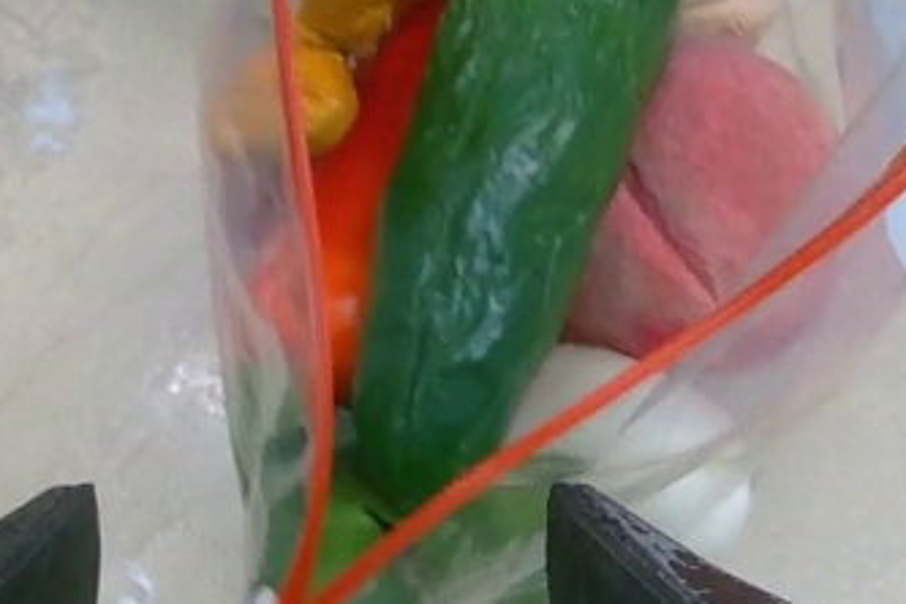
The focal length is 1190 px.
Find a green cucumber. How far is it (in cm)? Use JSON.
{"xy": [556, 20], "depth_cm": 22.7}
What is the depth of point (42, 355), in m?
0.377
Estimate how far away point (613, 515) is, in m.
0.126
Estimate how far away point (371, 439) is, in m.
0.214
